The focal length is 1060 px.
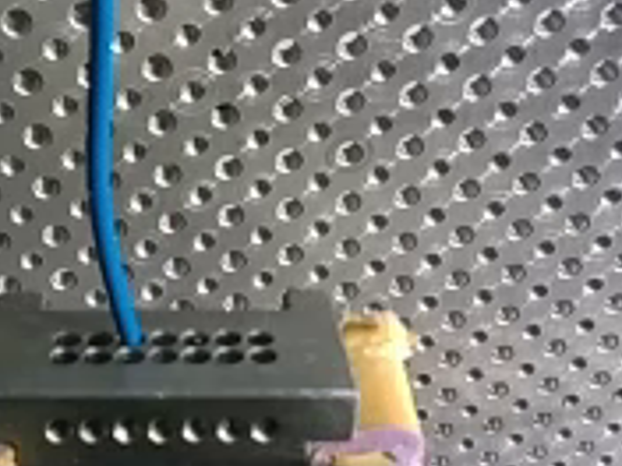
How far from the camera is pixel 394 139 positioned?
35.2 cm

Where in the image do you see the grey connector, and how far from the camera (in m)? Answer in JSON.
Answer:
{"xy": [160, 383], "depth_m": 0.113}

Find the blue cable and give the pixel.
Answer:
(104, 65)

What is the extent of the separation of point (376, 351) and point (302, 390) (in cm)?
1.9

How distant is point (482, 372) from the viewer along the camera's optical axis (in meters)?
0.428

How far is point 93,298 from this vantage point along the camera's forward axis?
1.223 ft

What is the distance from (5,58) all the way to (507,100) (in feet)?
0.522

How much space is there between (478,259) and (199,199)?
0.345 feet

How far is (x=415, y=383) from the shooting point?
1.396 feet

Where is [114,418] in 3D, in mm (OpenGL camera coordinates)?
(-21, -20, -112)

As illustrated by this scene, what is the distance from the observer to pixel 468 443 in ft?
1.495

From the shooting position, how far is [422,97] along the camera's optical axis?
1.138 ft

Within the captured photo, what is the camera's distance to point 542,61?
344 millimetres

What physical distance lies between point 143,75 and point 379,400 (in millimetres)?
217

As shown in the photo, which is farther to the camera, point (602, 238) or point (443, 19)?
point (602, 238)

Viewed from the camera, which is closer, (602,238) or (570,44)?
(570,44)

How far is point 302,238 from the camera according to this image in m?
0.371

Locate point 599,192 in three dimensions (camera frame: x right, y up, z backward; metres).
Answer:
(0.097, 0.014, -0.381)

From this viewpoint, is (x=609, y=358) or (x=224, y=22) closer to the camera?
(x=224, y=22)
